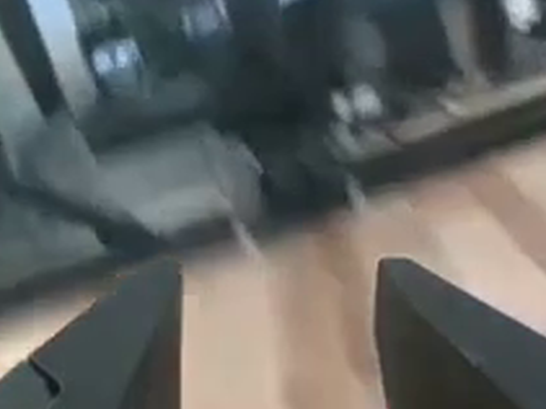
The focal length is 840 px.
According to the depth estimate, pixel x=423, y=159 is 778 mm from the camera.
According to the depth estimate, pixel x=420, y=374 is 92 mm from the camera.
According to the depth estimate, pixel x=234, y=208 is 809 mm from the camera.
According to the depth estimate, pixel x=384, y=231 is 692 mm from the camera.
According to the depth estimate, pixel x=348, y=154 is 824 mm from the camera.
